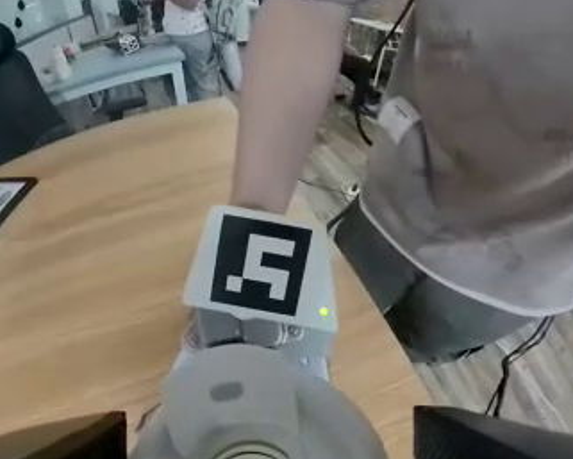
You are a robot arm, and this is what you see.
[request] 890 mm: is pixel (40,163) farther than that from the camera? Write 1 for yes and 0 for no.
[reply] 0
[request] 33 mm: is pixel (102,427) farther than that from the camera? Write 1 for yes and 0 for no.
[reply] 1
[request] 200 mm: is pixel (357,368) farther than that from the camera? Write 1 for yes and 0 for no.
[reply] 1
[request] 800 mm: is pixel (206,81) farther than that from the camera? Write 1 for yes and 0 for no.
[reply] 1
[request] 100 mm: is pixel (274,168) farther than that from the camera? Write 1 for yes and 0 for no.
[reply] 1
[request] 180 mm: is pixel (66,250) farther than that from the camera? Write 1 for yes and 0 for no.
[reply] 1
